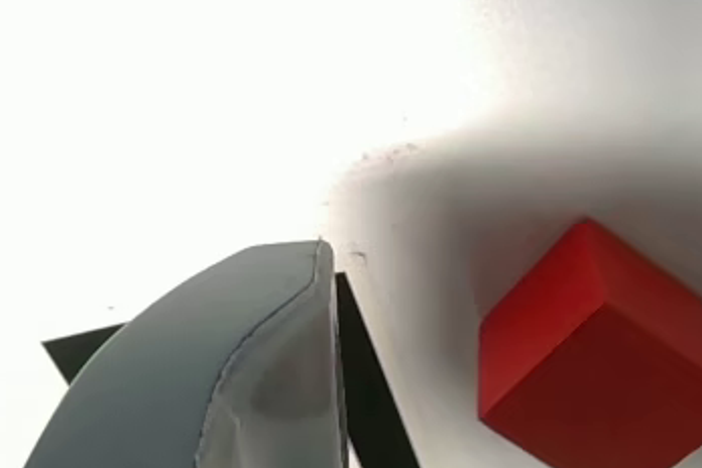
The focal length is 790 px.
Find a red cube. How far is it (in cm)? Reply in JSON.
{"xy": [612, 358], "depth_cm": 15.8}
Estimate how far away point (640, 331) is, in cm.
15.3
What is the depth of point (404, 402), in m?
0.225
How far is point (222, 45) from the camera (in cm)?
17.7
